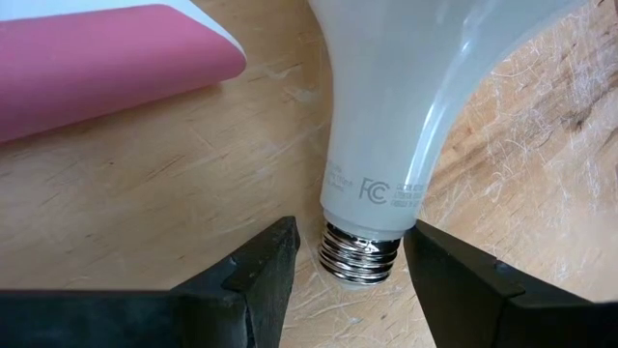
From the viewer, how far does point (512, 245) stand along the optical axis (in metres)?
0.168

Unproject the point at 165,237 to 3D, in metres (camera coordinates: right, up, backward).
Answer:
(-0.042, -0.017, -0.090)

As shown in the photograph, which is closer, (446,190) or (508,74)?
(446,190)

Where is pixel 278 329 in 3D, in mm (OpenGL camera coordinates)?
(-9, -42, -85)

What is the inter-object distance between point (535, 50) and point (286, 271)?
7.55 inches

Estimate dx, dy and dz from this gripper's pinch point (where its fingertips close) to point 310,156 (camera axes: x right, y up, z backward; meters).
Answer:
(-0.011, 0.026, -0.002)

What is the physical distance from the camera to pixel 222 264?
0.069 m

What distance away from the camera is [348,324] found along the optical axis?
0.118 metres

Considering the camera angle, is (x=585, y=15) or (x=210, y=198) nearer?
(x=210, y=198)

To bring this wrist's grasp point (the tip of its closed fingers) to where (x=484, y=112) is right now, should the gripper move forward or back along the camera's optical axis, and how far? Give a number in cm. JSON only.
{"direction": "forward", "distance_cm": 4.7}

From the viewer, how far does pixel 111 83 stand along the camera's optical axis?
0.064 meters

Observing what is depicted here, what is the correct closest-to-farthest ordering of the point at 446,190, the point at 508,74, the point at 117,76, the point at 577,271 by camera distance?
the point at 117,76 < the point at 446,190 < the point at 508,74 < the point at 577,271

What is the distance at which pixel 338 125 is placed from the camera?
9.3 cm

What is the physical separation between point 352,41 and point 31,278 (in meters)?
0.101

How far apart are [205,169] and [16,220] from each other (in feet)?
0.149

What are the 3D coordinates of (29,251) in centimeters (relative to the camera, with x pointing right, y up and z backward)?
(-6.9, -1.8, -7.5)

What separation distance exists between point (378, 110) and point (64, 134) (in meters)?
0.082

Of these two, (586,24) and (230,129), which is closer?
(230,129)

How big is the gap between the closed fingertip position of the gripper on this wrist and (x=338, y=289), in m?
0.024

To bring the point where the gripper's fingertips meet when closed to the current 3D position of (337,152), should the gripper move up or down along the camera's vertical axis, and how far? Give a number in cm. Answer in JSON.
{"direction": "up", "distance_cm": 2.6}

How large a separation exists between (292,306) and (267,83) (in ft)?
0.251

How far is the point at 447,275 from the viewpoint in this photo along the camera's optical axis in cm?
7.4

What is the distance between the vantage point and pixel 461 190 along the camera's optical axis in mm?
148

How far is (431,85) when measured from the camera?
83 millimetres

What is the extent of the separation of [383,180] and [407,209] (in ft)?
0.042

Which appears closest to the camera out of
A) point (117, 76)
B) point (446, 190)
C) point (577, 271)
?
point (117, 76)

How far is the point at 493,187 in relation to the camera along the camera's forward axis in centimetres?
16.1
